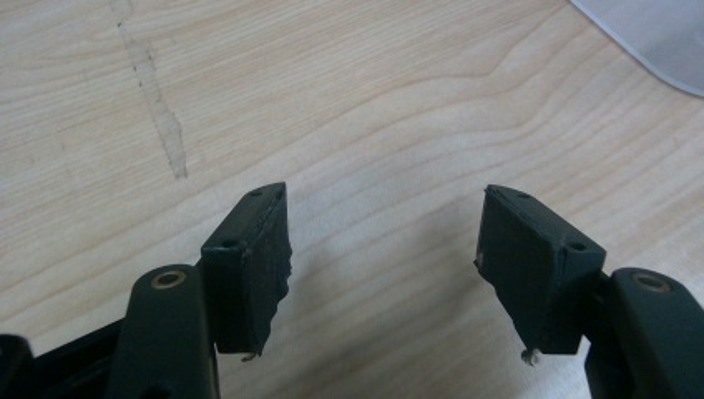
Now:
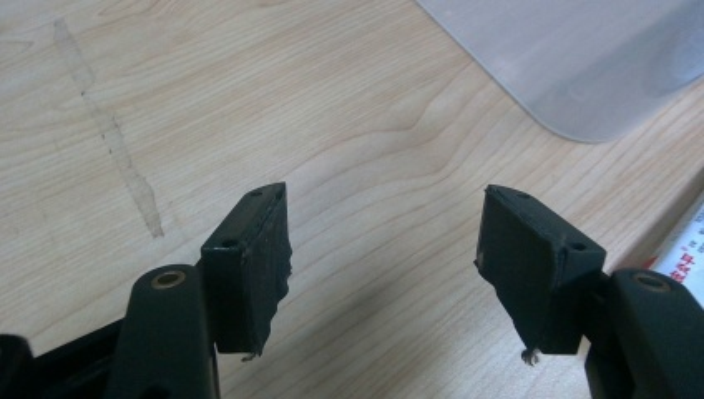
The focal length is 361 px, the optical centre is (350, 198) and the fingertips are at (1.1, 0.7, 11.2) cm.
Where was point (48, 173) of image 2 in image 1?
[73, 103]
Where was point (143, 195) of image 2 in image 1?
[170, 131]
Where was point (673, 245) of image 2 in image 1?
out of view
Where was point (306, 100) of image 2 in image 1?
[363, 40]
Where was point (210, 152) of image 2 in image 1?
[249, 89]
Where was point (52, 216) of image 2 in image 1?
[70, 148]
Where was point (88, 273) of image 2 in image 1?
[100, 211]
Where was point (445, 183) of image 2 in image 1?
[530, 140]
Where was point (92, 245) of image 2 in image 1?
[108, 181]
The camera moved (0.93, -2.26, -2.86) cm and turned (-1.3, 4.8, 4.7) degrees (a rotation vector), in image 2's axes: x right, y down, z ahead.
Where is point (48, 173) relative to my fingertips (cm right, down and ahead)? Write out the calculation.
Same point in image 1: (73, 103)
Lens distortion: small
Corrected for the turn = (73, 103) rotated by (1.3, -4.8, -4.7) degrees = (12, 113)
Disparity in y = 113 − 173 = -60 px
Pixels from centre = 113 − 198 = -85 px
Depth = (focal length × move down − pixels from centre × move ahead) / disparity = (361 × (-2.26) − (-85) × (-2.86)) / (-60) = (-815.86 − 243.1) / (-60) = -1058.96 / (-60) = 17.6 cm
Right of the camera ≈ -14.9 cm
Down from the camera ≈ -1.3 cm
From the fingertips = (right, down, depth) − fingertips = (-14.9, -1.3, 17.6) − (1.1, 0.7, 11.2) = (-16.0, -2.0, 6.4) cm
Between the fingers? no
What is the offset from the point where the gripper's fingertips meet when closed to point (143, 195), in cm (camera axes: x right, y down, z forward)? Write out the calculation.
Same point in image 1: (170, 131)
Lens distortion: small
Corrected for the turn = (170, 131) rotated by (1.3, -4.8, -4.7) degrees = (124, 136)
Disparity in y = 136 − 195 = -59 px
Pixels from centre = 136 − 198 = -62 px
Depth = (focal length × move down − pixels from centre × move ahead) / disparity = (361 × (-2.26) − (-62) × (-2.86)) / (-59) = (-815.86 − 177.32) / (-59) = -993.18 / (-59) = 16.8 cm
Right of the camera = (x − centre x) × depth / focal length = (143 − 350) × 16.8 / 361 = -9.6 cm
Down from the camera = (y − centre y) × depth / focal length = (195 − 198) × 16.8 / 361 = -0.1 cm
From the fingertips = (right, down, depth) − fingertips = (-9.6, -0.1, 16.8) − (1.1, 0.7, 11.2) = (-10.7, -0.8, 5.6) cm
Between the fingers? no
